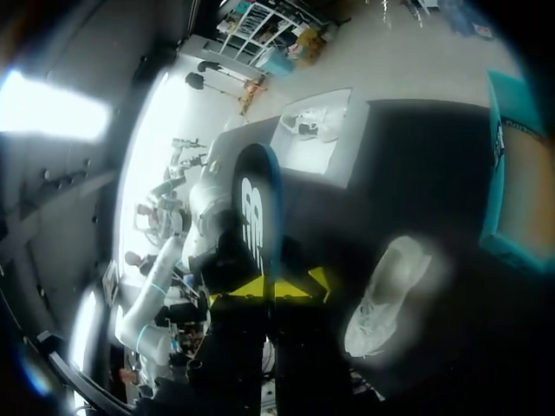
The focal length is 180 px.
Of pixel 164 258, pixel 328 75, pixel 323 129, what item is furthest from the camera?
pixel 328 75

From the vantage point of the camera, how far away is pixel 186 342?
3345 mm

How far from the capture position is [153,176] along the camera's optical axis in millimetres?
3601

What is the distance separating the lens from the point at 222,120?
4053 millimetres

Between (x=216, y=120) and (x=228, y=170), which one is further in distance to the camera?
(x=216, y=120)

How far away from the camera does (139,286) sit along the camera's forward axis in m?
3.827

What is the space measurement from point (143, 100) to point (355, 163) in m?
4.793

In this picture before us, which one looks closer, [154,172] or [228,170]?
[228,170]

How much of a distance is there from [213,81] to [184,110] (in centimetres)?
105.9

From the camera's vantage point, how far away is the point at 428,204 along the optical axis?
278 millimetres

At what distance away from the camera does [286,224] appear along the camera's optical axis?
68.4 cm

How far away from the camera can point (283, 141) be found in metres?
0.742

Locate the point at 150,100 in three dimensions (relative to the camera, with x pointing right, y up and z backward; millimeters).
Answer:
(-2868, 2584, -3052)

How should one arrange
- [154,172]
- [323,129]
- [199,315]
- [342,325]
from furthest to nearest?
[154,172], [199,315], [323,129], [342,325]

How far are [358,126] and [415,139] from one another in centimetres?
17.7

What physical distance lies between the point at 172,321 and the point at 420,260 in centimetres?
379.8

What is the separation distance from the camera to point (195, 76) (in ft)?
10.591

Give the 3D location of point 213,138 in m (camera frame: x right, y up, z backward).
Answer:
(-1.418, 1.760, -4.097)

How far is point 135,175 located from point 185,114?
1.856 metres

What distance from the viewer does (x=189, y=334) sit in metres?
3.565

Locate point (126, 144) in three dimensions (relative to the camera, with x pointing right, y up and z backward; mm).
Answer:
(-3410, 1541, -3081)

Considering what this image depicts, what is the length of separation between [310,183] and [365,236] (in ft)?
0.940

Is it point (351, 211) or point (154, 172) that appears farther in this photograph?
point (154, 172)
